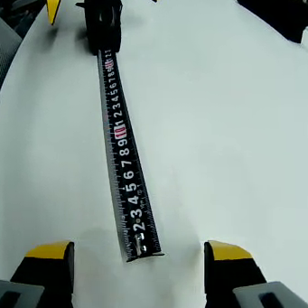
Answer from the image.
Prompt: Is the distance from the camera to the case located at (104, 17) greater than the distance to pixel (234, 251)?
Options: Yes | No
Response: Yes

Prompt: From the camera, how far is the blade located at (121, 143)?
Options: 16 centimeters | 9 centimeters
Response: 16 centimeters

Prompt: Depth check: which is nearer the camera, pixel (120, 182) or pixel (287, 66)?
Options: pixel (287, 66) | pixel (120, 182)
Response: pixel (120, 182)

